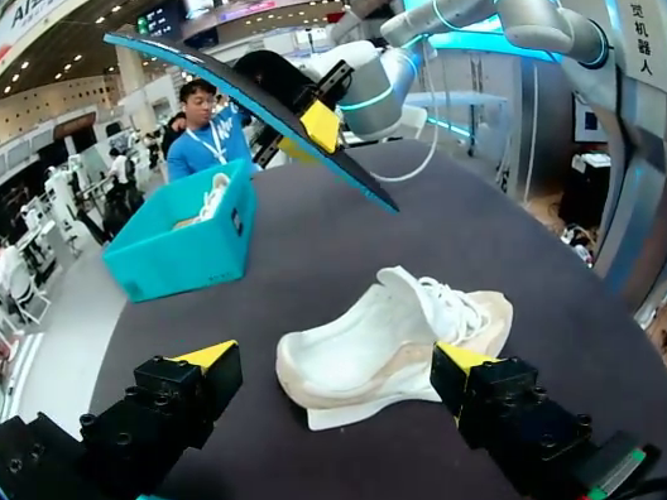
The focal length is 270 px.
Operator: What's the z-distance of the surface at (393, 326) from the camera in inches?
Robot: approx. 10.4in
Operator: For this photo, is the surface at (550, 136) or the surface at (468, 123) closer to the camera?
Robot: the surface at (550, 136)
Operator: How far into the scene is the surface at (462, 95), counting from the camera in inches?
Robot: approx. 80.7in
Operator: What's farther from the viewpoint: the surface at (308, 236) or the surface at (258, 436)?
Robot: the surface at (308, 236)
Operator: Tell me how far into the scene the surface at (316, 418) sits, measured from the camera. (Unit: inches)
Robot: approx. 9.3in
Operator: Q: distance between the surface at (393, 326) and the surface at (316, 418) in inches?
Robot: approx. 5.0in
